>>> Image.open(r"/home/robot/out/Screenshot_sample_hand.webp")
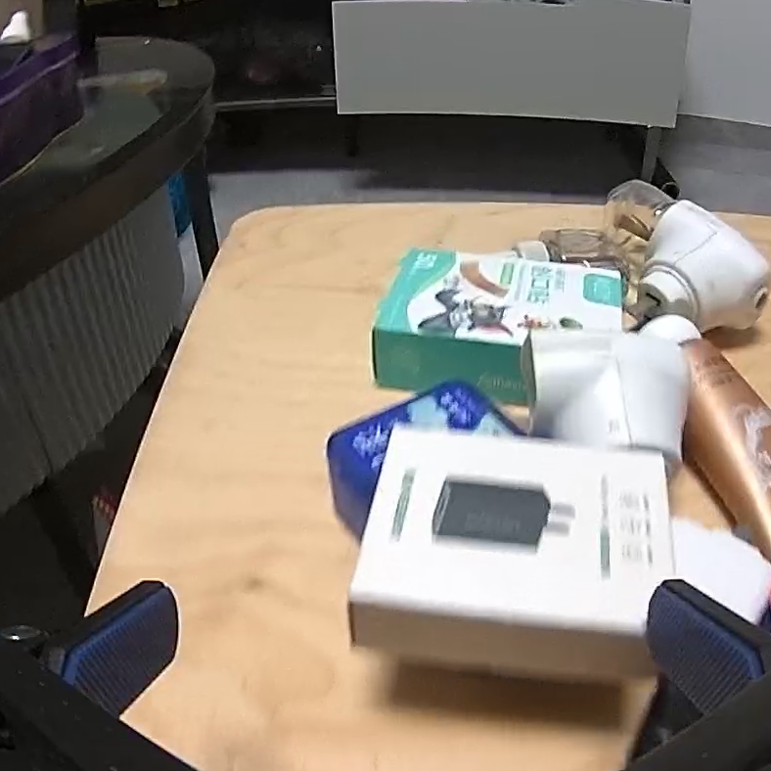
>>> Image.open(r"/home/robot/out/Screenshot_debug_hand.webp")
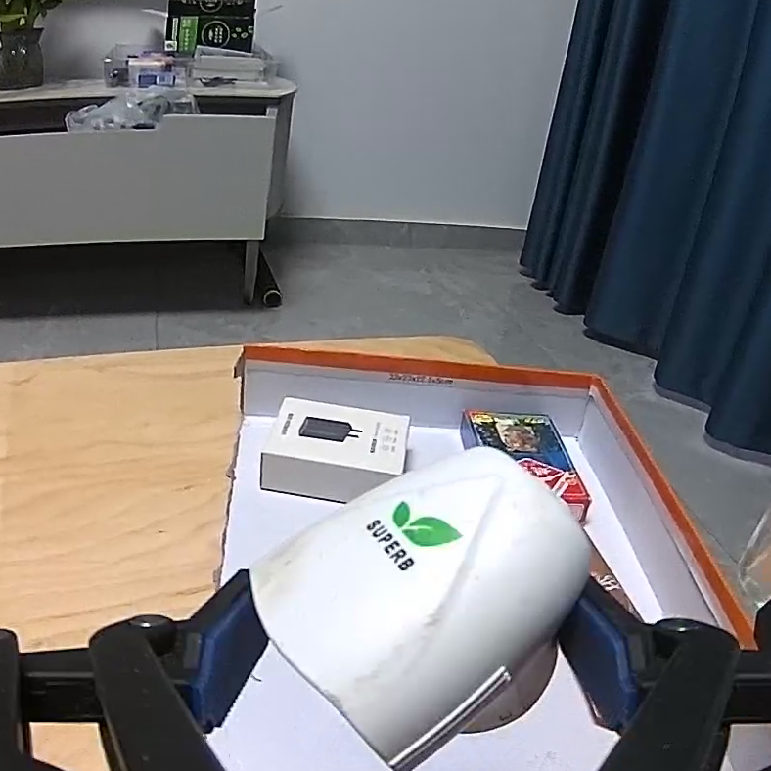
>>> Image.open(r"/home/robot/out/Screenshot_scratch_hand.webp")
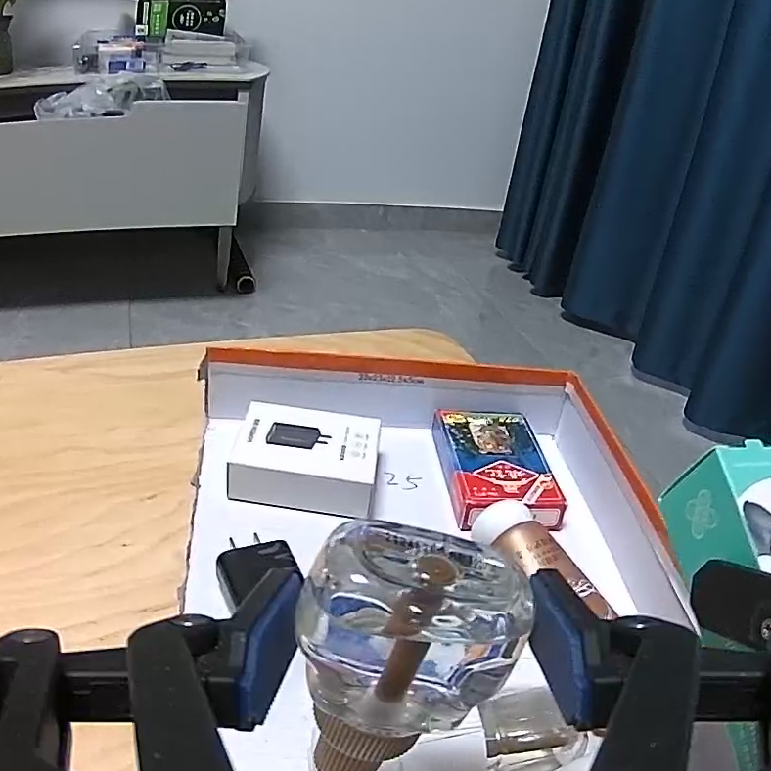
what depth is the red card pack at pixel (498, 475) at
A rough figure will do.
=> 0.40 m.
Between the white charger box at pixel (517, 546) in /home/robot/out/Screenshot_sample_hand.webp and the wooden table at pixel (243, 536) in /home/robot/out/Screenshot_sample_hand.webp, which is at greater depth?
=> The wooden table.
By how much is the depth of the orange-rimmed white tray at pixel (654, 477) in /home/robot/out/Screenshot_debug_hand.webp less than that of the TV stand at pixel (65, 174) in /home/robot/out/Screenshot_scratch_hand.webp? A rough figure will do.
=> 0.72 m.
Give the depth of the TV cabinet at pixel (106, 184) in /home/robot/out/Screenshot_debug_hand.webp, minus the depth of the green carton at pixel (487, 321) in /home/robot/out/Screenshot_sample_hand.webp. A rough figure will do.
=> 0.86 m.
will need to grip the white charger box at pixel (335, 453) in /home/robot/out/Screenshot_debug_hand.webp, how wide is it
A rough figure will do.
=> 0.08 m.
